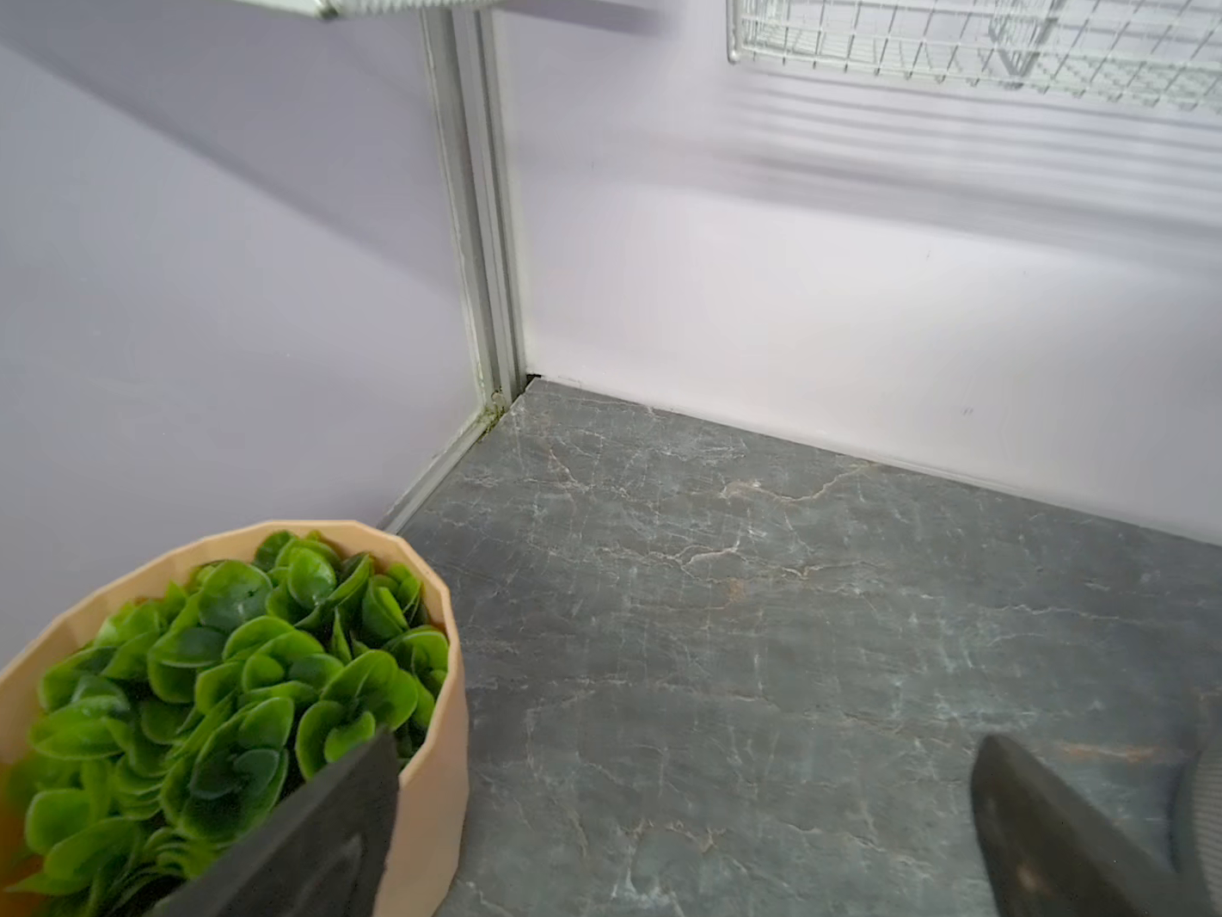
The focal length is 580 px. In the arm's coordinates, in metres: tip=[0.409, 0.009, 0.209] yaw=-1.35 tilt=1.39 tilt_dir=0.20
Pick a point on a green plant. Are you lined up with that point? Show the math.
Green plant: at (236, 680)
Where the gripper would land if it went straight down: below the image
Gap right in the image ~ -0.125 m
Gap up in the image ~ 0.059 m
Image right, in the arm's axes = (cos(yaw), sin(yaw)) = (cos(-1.35), sin(-1.35)) = (0.219, -0.976)
Image up, in the arm's axes = (-sin(yaw), cos(yaw)) = (0.976, 0.219)
Move = gap right * image right + gap up * image up = -0.125 * (0.219, -0.976) + 0.059 * (0.976, 0.219) = (0.030, 0.135) m
New position = tip + move = (0.409, 0.009) + (0.030, 0.135) = (0.439, 0.144) m
Length of the move = sqrt(0.030**2 + 0.135**2) = 0.138 m
Lined up (within 0.02 m)? 0.138 >= 0.02, so no
